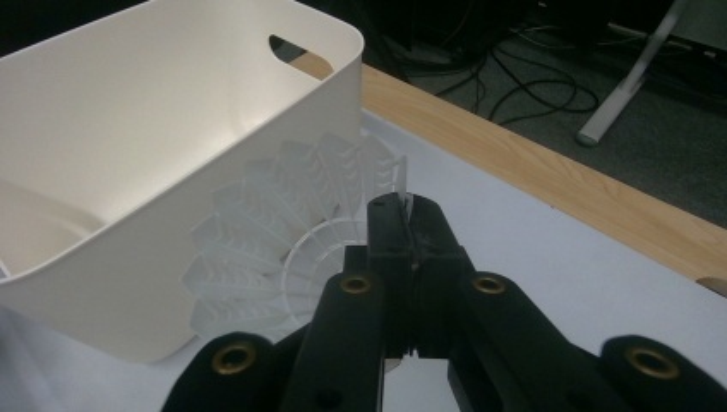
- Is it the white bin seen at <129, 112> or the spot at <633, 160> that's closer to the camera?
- the white bin seen at <129, 112>
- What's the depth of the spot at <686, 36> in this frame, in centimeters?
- 126.5 centimeters
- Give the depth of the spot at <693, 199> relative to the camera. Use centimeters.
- 115.9 centimeters
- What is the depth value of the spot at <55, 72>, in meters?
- 0.268 meters
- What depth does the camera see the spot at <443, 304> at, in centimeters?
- 8.0 centimeters
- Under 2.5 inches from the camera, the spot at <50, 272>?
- no
